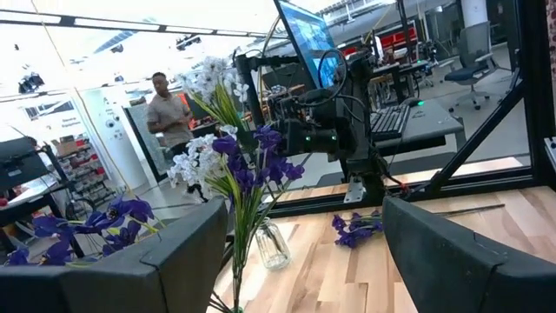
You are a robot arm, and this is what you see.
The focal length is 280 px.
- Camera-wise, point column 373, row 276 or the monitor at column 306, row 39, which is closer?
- Point column 373, row 276 sits closer.
